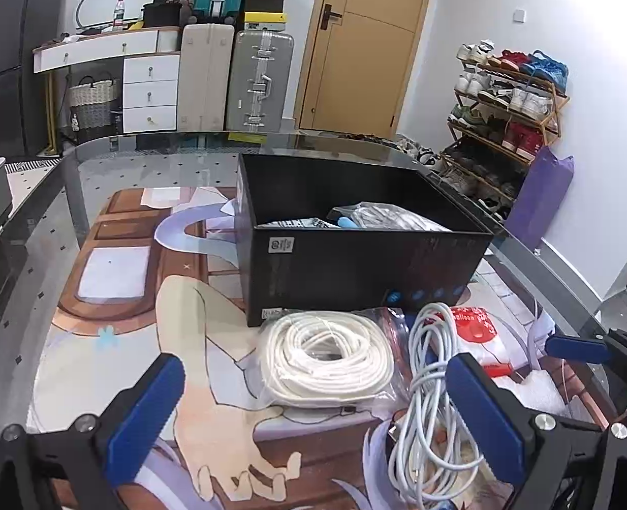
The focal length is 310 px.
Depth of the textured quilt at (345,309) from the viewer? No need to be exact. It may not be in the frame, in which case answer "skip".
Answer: skip
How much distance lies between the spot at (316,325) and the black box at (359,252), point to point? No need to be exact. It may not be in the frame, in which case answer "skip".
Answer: 5 centimetres
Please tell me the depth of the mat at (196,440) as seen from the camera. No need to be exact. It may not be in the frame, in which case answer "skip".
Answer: 13 centimetres
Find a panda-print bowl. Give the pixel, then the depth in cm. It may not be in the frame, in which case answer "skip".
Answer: skip
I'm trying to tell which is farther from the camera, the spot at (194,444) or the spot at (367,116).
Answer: the spot at (367,116)
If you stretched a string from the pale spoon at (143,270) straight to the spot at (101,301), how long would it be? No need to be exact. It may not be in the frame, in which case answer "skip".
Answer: skip
